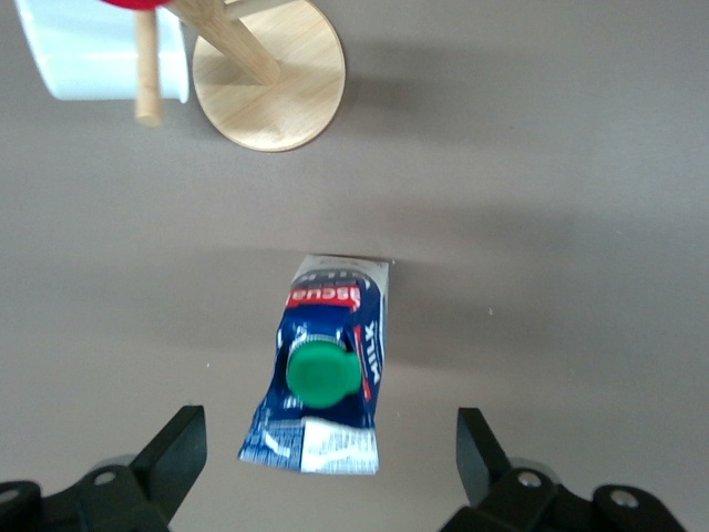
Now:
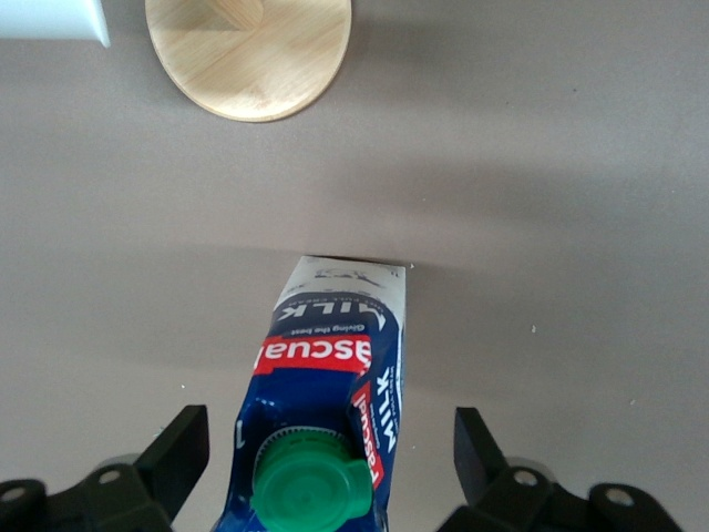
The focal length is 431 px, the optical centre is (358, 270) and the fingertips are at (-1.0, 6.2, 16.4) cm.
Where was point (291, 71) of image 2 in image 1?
[300, 114]
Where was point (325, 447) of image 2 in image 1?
[331, 346]
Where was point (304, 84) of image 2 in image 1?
[310, 124]
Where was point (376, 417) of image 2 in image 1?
[364, 354]
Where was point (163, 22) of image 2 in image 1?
[205, 79]
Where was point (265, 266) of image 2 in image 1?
[277, 264]
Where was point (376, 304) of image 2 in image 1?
[364, 275]
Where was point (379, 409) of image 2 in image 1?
[367, 350]
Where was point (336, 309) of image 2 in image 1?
[336, 275]
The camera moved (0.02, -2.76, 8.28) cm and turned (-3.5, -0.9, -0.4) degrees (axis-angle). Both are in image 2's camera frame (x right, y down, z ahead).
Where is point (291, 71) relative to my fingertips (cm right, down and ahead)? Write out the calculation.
In image 1: (300, 114)
Lens distortion: small
With the camera's turn undone = (300, 114) rotated by (3.5, 0.9, 0.4) degrees = (307, 83)
Disparity in x = 307 - 291 = 16 px
Pixels from centre = 307 - 358 = -51 px
Depth = (focal length · move right - pixels from centre · move ahead) / disparity = (431 · 0.02 - (-51) · 8.28) / 16 = (8.62 - (-422.28)) / 16 = 430.9 / 16 = 26.9 cm
Right of the camera = (x - centre x) · depth / focal length = (291 - 358) · 26.9 / 431 = -4.2 cm
Down from the camera = (y - centre y) · depth / focal length = (71 - 270) · 26.9 / 431 = -12.4 cm
Offset = (right, down, depth) - fingertips = (-4.2, -12.4, 26.9) - (-1.0, 6.2, 16.4) = (-3.2, -18.6, 10.5) cm
Would closing now pinch that exact spot? no
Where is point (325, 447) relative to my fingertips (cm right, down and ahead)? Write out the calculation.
In image 1: (331, 346)
Lens distortion: small
With the camera's turn undone = (331, 346) rotated by (3.5, 0.9, 0.4) degrees = (338, 319)
Disparity in y = 319 - 447 = -128 px
Pixels from centre = 319 - 270 = 49 px
Depth = (focal length · move down - pixels from centre · move ahead) / disparity = (431 · (-2.76) - 49 · 8.28) / (-128) = (-1189.56 - 405.72) / (-128) = -1595.28 / (-128) = 12.5 cm
Right of the camera = (x - centre x) · depth / focal length = (325 - 358) · 12.5 / 431 = -1.0 cm
Down from the camera = (y - centre y) · depth / focal length = (447 - 270) · 12.5 / 431 = 5.1 cm
Offset = (right, down, depth) - fingertips = (-1.0, 5.1, 12.5) - (-1.0, 6.2, 16.4) = (0.0, -1.1, -3.9) cm
Would closing now pinch that exact spot? maybe
